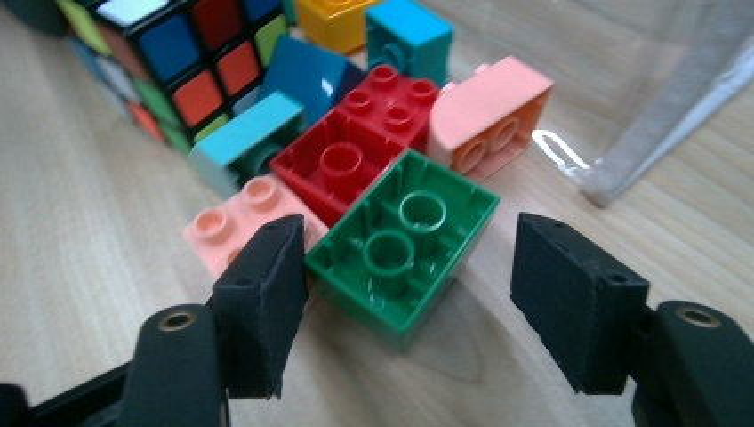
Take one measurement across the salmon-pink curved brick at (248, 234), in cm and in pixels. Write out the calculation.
Real size ≈ 2.6 cm
Opposite edges: (205, 262), (300, 201)
Size in pixels = sqrt((300 - 205)^2 + (262 - 201)^2) = 113 px
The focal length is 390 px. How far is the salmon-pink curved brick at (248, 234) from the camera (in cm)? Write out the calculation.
Depth = focal length * real size / size in pixels = 390 * 2.6 / 113 = 9.0 cm
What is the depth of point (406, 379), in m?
0.105
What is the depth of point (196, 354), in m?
0.053
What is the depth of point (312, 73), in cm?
13.3
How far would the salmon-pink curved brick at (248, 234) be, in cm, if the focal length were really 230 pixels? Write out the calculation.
Depth = focal length * real size / size in pixels = 230 * 2.6 / 113 = 5.3 cm
